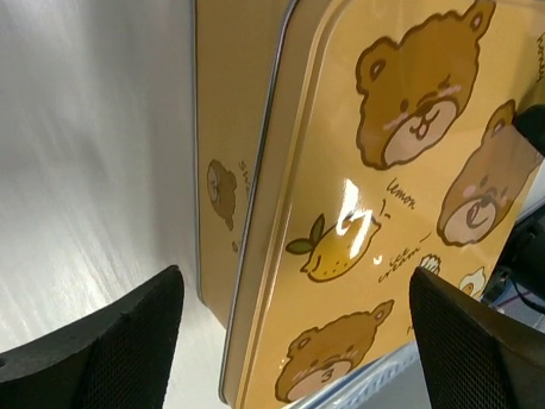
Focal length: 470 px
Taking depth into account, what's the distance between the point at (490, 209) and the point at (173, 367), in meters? 0.19 m
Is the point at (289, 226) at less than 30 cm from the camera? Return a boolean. true
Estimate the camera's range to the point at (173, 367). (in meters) 0.26 m
